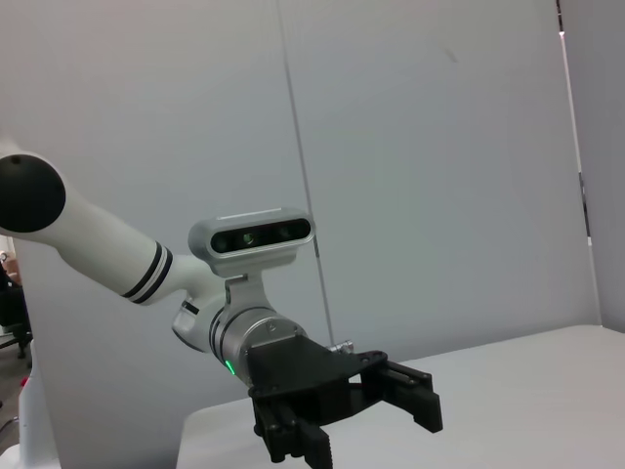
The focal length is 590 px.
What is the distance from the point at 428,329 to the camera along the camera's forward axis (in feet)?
2.827

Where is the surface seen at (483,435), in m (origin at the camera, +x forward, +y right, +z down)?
(0.592, 0.164, 0.198)

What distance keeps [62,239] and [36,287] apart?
0.394 metres

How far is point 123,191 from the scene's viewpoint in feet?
2.566

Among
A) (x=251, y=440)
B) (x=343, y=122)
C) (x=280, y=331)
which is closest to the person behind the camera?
(x=280, y=331)

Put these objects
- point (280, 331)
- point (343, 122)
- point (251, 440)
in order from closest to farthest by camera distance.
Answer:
point (280, 331) → point (251, 440) → point (343, 122)

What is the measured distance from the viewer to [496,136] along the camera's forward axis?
2.815 feet

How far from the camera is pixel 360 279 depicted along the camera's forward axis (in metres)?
0.842

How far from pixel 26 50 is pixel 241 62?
0.268 m

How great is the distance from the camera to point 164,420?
31.72 inches

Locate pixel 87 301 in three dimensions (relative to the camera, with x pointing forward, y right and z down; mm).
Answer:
(781, -304, 86)

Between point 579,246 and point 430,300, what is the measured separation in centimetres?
24.0

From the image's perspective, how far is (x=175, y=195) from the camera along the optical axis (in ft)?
2.599

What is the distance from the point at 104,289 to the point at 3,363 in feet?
10.469

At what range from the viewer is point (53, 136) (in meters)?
0.764

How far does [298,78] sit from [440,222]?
11.25 inches

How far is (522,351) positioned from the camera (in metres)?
0.813

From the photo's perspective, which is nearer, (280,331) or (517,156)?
(280,331)

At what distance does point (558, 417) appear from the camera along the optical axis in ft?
1.984

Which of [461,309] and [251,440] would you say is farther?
[461,309]

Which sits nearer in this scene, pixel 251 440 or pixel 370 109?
pixel 251 440

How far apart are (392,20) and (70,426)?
69.8 centimetres

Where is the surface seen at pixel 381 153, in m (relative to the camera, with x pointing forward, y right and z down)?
(0.832, 0.088, -0.116)
